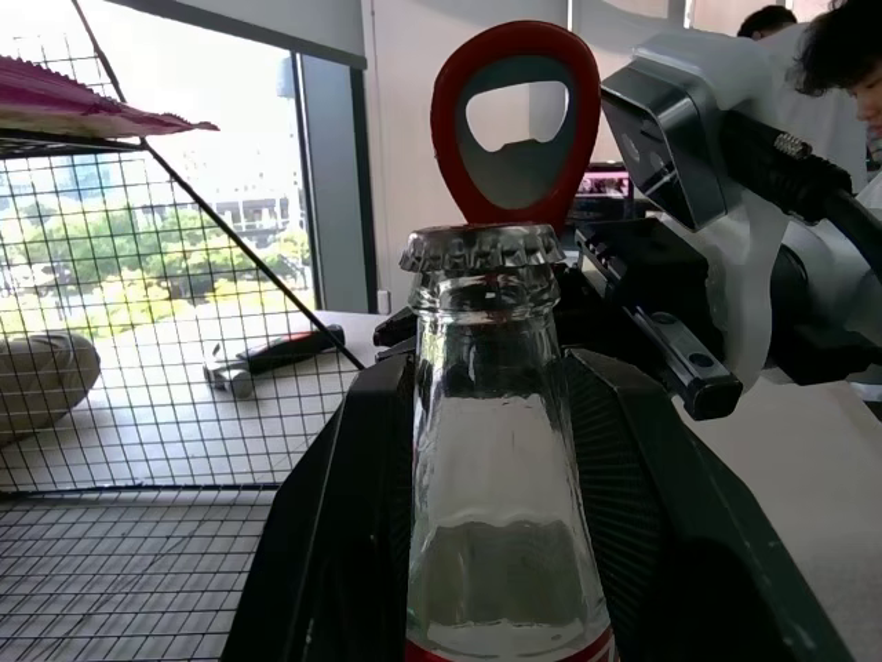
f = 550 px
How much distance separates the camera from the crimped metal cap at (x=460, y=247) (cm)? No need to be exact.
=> 9
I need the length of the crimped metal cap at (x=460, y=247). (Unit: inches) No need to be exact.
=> 1
